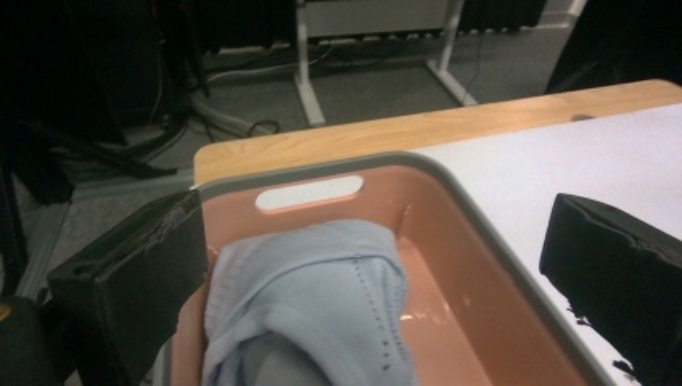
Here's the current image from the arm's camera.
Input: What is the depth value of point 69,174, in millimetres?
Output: approx. 1218 millimetres
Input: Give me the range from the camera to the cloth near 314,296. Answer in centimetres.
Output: approx. 18 centimetres
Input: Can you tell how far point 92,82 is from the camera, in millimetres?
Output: approx. 1084 millimetres
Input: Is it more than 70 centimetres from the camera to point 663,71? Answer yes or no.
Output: yes
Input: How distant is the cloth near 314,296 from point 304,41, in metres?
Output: approx. 1.57 metres
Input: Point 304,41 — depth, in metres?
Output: approx. 1.56 metres
